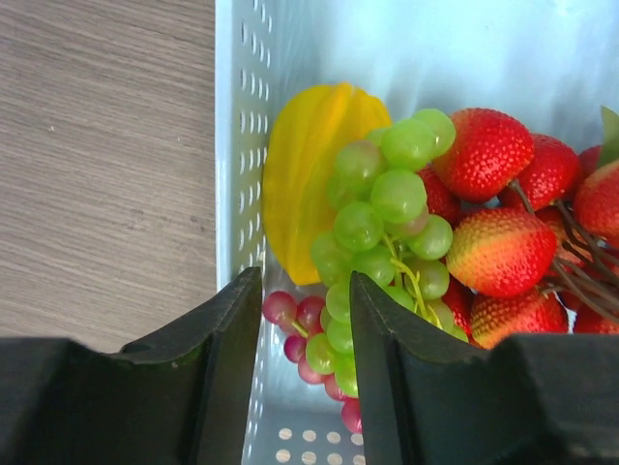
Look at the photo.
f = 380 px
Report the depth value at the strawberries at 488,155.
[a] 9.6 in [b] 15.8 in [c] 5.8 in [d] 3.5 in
c
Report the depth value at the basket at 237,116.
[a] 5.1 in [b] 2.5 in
a
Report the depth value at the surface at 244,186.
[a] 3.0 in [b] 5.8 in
b
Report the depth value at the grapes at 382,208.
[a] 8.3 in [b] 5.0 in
b
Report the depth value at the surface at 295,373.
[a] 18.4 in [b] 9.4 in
b
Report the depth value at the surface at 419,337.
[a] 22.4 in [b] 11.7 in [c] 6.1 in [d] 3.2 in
d
